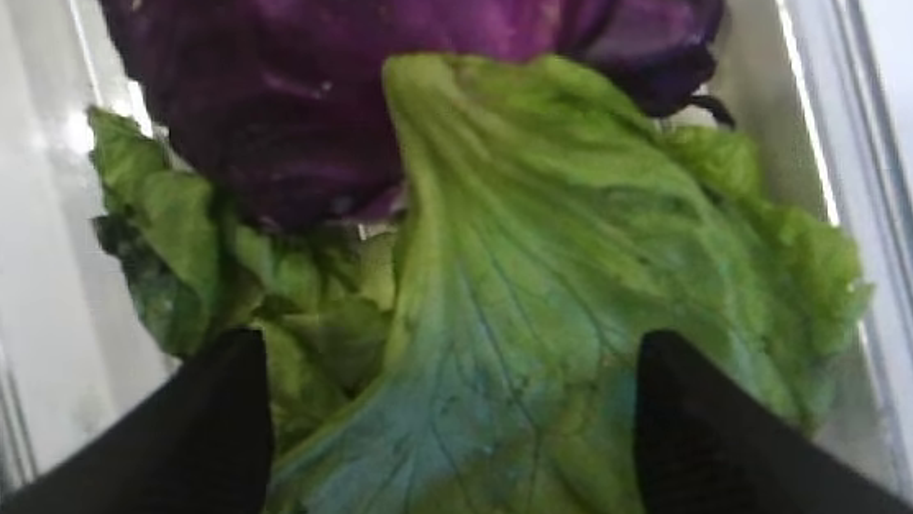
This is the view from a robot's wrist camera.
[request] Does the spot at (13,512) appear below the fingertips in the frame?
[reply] yes
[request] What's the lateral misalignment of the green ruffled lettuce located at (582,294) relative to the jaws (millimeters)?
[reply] 22 mm right
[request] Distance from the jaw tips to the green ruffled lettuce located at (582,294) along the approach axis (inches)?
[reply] 0.8 in
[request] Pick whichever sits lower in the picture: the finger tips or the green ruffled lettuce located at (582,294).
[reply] the finger tips
